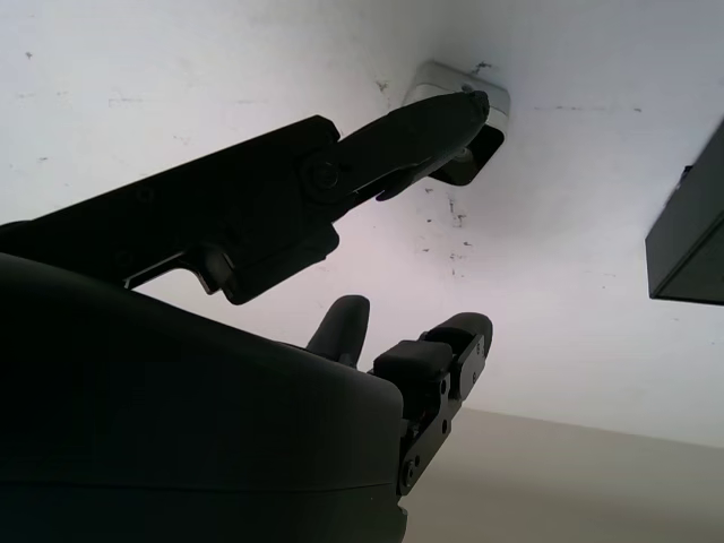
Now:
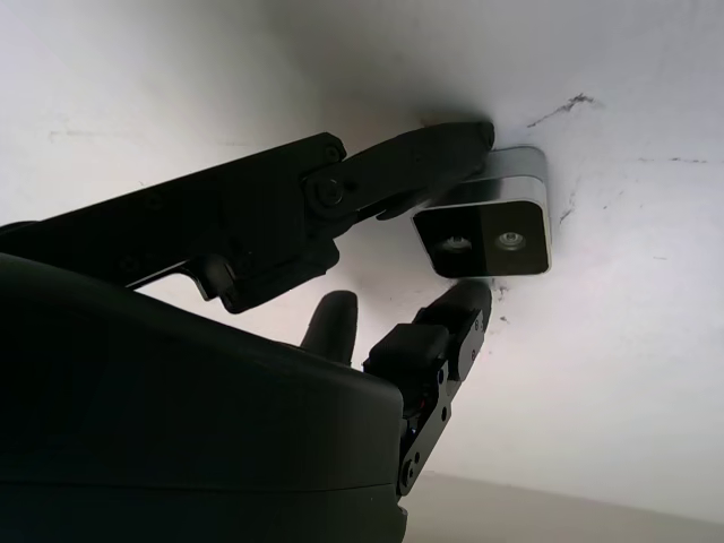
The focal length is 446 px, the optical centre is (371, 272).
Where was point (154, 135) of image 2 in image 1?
[188, 98]
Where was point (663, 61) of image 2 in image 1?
[531, 39]
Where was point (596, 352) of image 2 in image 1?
[545, 269]
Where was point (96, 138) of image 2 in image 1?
[145, 102]
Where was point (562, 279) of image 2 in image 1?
[504, 205]
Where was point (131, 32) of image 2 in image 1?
[172, 25]
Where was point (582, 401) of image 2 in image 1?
[545, 317]
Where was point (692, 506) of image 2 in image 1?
[664, 423]
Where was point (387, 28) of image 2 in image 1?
[346, 20]
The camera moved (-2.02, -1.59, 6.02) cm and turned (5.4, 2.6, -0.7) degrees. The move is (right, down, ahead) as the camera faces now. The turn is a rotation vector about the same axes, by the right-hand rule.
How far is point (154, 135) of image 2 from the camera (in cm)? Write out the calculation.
In image 1: (188, 98)
Lens distortion: small
Corrected for the turn = (188, 98) rotated by (-5.4, -2.6, 0.7) degrees = (172, 140)
Shift in x = 172 - 154 = 18 px
Pixels from centre = 172 - 371 = -199 px
Depth = (focal length × move right - pixels from centre × move ahead) / shift = (446 × (-2.02) - (-199) × 6.02) / 18 = (-900.92 - (-1197.98)) / 18 = 297.06 / 18 = 16.5 cm
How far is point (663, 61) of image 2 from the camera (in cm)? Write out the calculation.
In image 1: (531, 39)
Lens distortion: small
Corrected for the turn = (531, 39) rotated by (-5.4, -2.6, 0.7) degrees = (505, 95)
Shift in x = 505 - 663 = -158 px
Pixels from centre = 505 - 371 = 134 px
Depth = (focal length × move right - pixels from centre × move ahead) / shift = (446 × (-2.02) - 134 × 6.02) / (-158) = (-900.92 - 806.68) / (-158) = -1707.6 / (-158) = 10.8 cm
